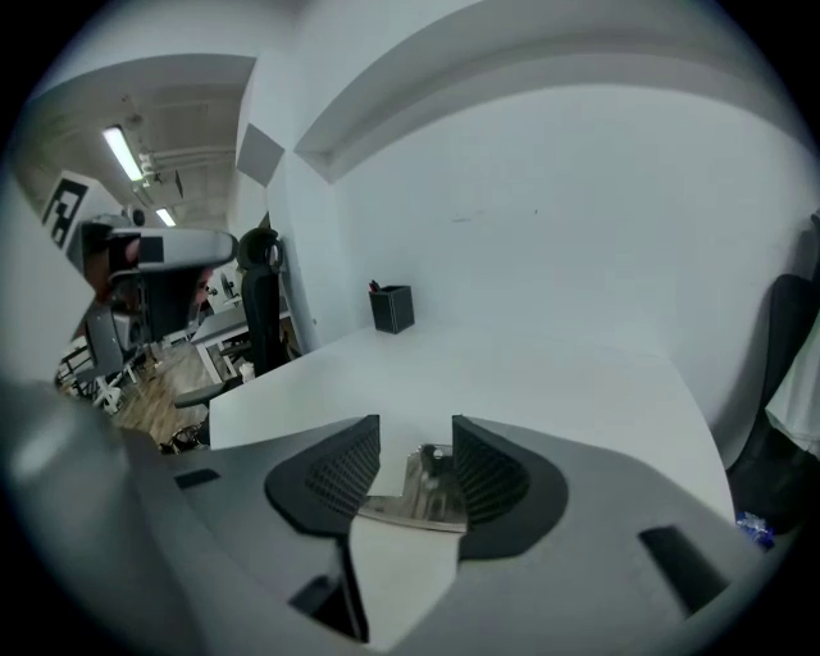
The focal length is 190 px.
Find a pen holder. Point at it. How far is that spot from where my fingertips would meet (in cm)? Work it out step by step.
Where the fingertips would meet: at (399, 414), depth ≈ 10.7 cm
Pen holder: at (393, 309), depth ≈ 50.8 cm
Forward = object depth - fingertip depth = 50.8 - 10.7 = 40.1 cm
Right of the fingertips ≈ -3.9 cm
Down from the fingertips ≈ -9.0 cm
Total distance = sqrt(forward^2 + right^2 + down^2) = sqrt(40.1^2 + (-3.9)^2 + (-9.0)^2) = 41.3 cm
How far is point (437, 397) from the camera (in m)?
0.291
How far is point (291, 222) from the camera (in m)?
0.636
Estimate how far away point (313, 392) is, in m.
0.327
